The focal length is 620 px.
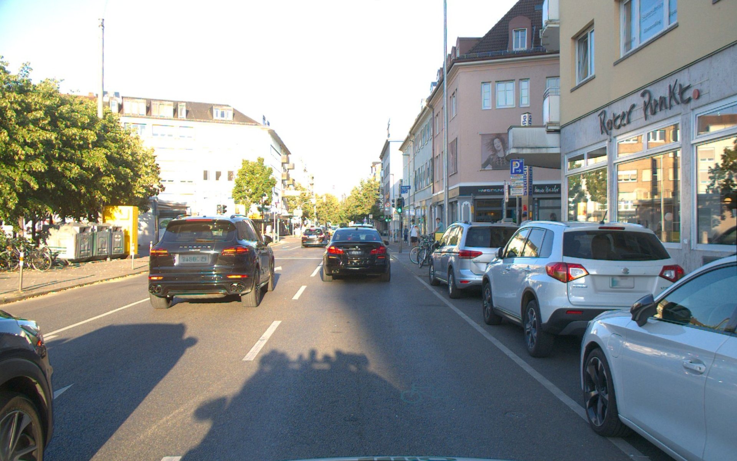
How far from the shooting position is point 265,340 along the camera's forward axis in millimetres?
8308

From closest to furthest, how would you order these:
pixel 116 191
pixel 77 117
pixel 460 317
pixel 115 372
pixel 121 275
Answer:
pixel 115 372
pixel 460 317
pixel 121 275
pixel 77 117
pixel 116 191

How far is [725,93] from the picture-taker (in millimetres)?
11024

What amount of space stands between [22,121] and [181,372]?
63.9 feet

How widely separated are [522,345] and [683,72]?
24.4 ft

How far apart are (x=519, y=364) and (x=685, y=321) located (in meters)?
3.40

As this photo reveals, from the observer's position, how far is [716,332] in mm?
3369

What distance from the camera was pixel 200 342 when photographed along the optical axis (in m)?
8.15

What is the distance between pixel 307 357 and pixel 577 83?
570 inches

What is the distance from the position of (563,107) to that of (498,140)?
720 inches

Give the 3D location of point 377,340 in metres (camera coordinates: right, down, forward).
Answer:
(0.04, 1.46, 8.30)

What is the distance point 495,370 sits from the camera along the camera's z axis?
22.0 ft

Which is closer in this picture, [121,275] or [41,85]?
[121,275]

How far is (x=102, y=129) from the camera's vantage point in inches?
1143

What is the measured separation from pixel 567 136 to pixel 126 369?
15.8 meters

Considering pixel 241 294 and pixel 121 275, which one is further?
pixel 121 275

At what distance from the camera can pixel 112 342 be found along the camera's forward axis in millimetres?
8063

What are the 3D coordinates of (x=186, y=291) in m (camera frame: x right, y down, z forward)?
(-3.24, 1.06, 10.68)

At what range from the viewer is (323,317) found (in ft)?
34.4

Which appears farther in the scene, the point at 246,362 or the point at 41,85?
the point at 41,85

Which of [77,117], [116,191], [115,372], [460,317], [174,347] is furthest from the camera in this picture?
[116,191]

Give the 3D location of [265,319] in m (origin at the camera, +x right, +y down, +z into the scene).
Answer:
(-1.81, 1.46, 10.29)

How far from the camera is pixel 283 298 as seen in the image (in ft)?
42.7
